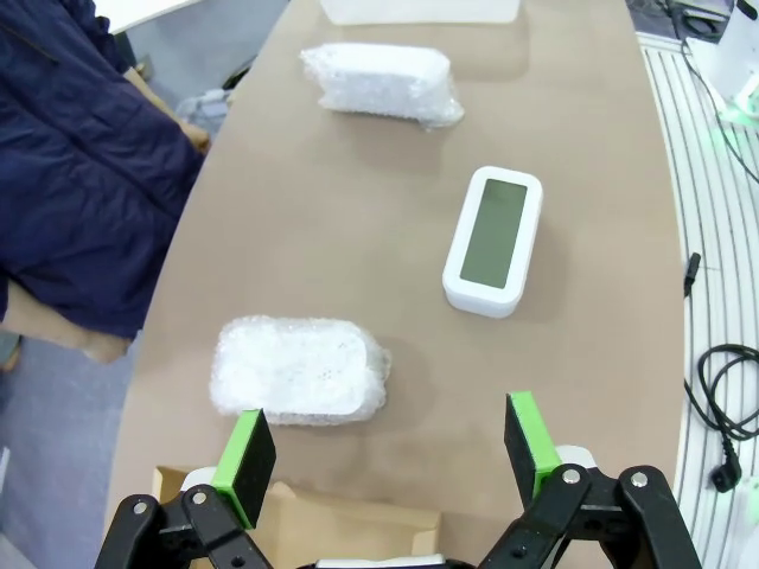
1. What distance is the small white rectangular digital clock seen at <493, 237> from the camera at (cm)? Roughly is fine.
Approximately 37 cm
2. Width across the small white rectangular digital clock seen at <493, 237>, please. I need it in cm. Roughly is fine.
Approximately 7 cm
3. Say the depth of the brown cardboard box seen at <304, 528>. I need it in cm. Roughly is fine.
Approximately 36 cm
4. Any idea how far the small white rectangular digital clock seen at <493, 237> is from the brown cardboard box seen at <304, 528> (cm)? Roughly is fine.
Approximately 32 cm
